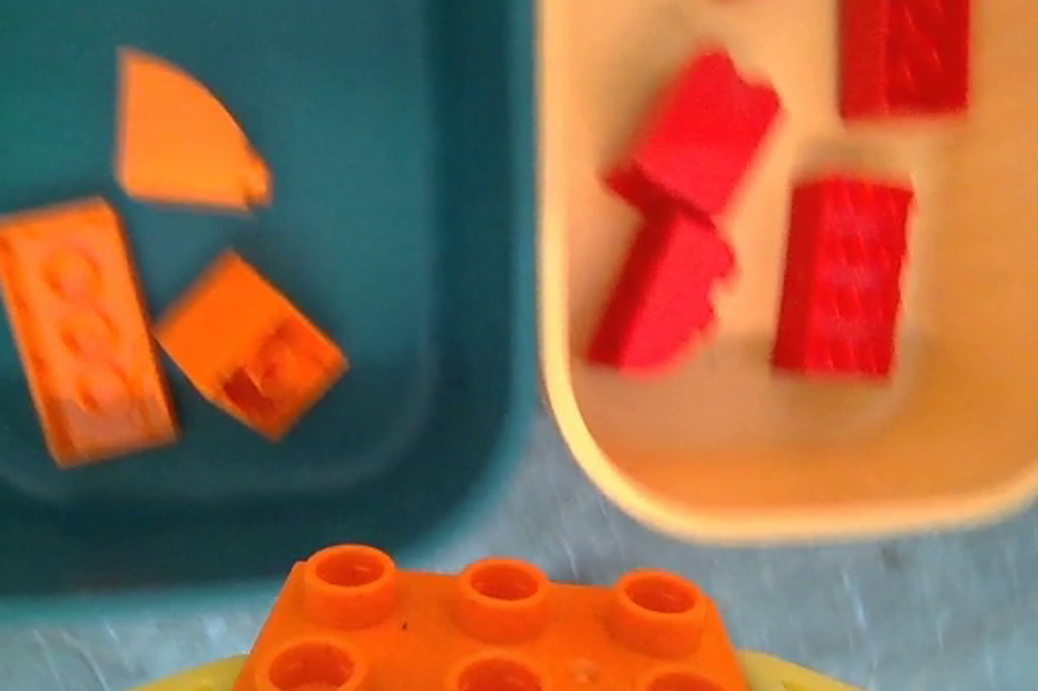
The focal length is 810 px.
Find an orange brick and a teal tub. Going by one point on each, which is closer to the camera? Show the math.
Orange brick: pixel (62, 261), depth ≈ 21.2 cm
Teal tub: pixel (362, 39), depth ≈ 23.3 cm
Compare the depths: 21.2 < 23.3
Closer to the camera: orange brick
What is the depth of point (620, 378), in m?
0.256
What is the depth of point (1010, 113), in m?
0.238
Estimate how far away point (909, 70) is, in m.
0.245
